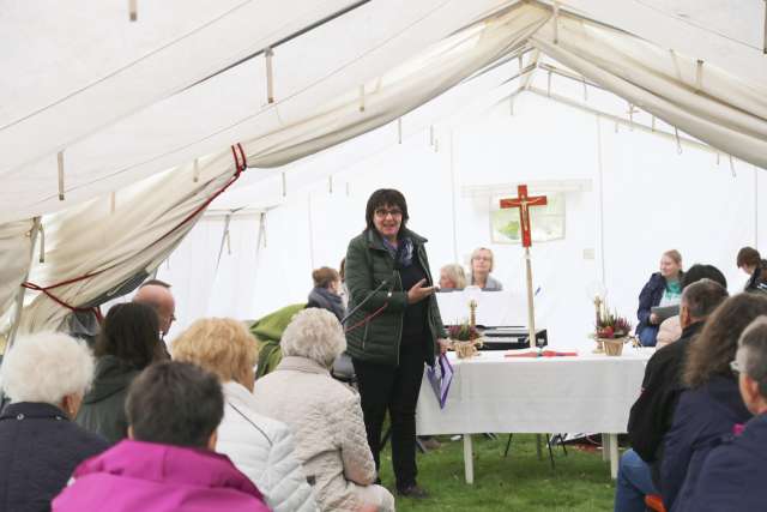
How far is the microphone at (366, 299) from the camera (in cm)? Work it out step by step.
Opposite edges: (341, 321), (385, 280)
Actual size across the view ≈ 30.7 cm
Size in pixels = √((385 − 341)² + (321 − 280)²) = 60 px
Focal length ≈ 1020 px
Depth = focal length × actual size / size in pixels = 1020 × 30.7 / 60 = 521.9 cm
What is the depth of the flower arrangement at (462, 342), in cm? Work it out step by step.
Opposite edges: (464, 322), (464, 358)
Actual size across the view ≈ 20.9 cm
Size in pixels = 358 − 322 = 36 px
Depth = focal length × actual size / size in pixels = 1020 × 20.9 / 36 = 592.2 cm
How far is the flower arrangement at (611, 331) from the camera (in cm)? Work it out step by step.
Opposite edges: (610, 312), (610, 356)
Actual size across the view ≈ 24.7 cm
Size in pixels = 356 − 312 = 44 px
Depth = focal length × actual size / size in pixels = 1020 × 24.7 / 44 = 572.6 cm
